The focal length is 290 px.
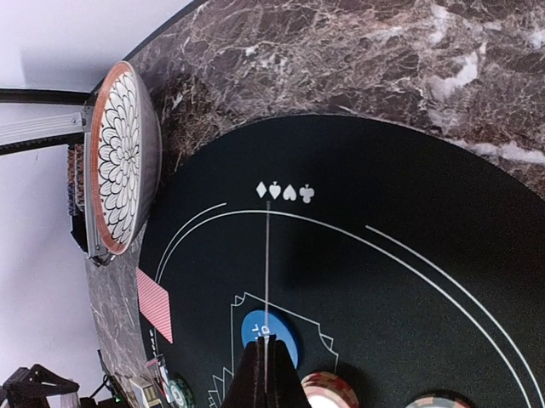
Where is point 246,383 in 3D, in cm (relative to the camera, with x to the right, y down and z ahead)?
(-0.5, 4.5, 6.4)

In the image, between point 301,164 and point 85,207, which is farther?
point 85,207

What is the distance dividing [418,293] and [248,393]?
82 millimetres

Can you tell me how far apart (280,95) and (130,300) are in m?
0.35

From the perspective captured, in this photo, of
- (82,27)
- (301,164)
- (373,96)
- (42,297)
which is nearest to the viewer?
(373,96)

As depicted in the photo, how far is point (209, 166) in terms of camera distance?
0.20m

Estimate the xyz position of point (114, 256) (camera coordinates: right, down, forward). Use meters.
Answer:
(-0.234, 0.081, 0.409)

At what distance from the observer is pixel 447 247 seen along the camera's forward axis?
9.7cm

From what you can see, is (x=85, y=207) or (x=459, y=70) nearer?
(x=459, y=70)

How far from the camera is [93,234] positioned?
16.53 inches

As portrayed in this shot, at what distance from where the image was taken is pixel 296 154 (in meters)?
0.15

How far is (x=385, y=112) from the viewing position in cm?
11.5

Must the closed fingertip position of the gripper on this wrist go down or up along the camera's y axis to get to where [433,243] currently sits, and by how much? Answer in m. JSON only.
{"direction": "up", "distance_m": 0.037}

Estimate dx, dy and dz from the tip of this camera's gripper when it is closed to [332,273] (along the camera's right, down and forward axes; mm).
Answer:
(33, -18, 43)

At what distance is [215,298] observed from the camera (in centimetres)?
20.9

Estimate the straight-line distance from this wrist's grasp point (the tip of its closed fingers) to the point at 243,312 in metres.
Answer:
0.10

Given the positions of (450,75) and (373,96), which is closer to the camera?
(450,75)

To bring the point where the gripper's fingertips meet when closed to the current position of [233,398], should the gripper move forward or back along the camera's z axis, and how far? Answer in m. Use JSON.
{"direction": "back", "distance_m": 0.034}

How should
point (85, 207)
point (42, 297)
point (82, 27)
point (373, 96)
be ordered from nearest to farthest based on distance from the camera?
point (373, 96), point (82, 27), point (85, 207), point (42, 297)

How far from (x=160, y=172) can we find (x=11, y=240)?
0.61 meters

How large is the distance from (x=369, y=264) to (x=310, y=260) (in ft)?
0.11

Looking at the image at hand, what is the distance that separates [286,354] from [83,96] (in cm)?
76.9

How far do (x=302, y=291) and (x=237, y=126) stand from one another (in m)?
0.11

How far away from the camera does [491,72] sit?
0.08 m

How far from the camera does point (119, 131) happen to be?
32.6 centimetres

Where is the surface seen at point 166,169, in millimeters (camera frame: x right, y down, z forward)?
(-90, -32, 256)

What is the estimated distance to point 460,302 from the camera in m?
0.09
